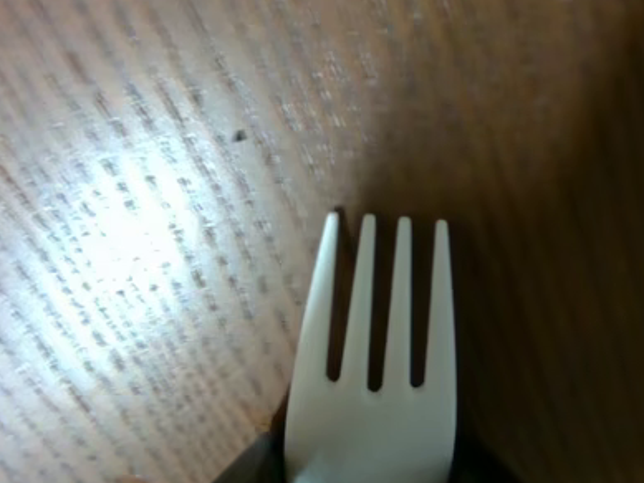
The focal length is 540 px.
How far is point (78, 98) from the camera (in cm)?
7.1
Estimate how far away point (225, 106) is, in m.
0.071
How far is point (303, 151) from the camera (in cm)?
7.3
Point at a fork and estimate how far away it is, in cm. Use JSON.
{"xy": [370, 437], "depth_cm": 7.7}
